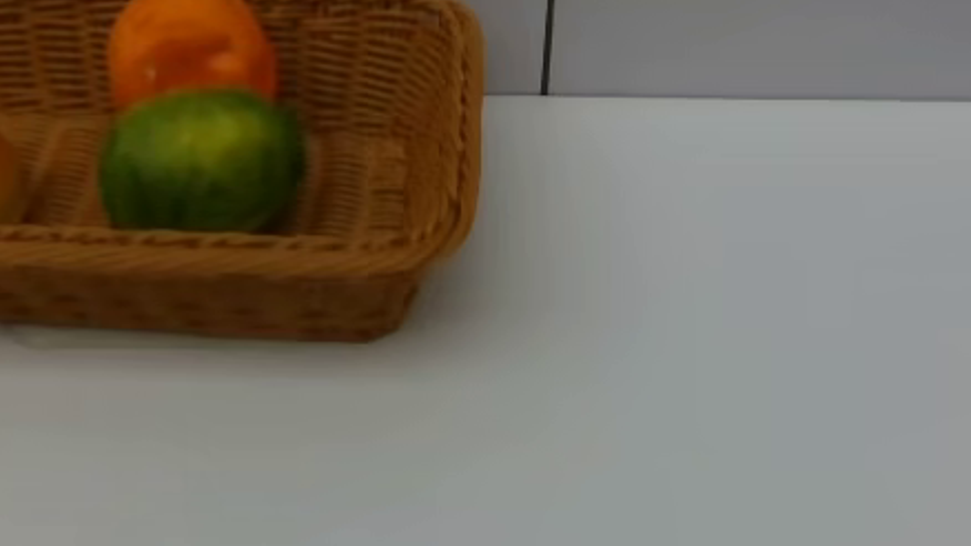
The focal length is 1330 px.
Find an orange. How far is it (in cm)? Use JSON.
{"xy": [189, 34], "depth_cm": 55.6}
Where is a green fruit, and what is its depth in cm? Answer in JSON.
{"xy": [196, 158], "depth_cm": 52.1}
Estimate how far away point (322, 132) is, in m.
0.629
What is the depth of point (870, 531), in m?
0.473
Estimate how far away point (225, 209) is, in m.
0.531
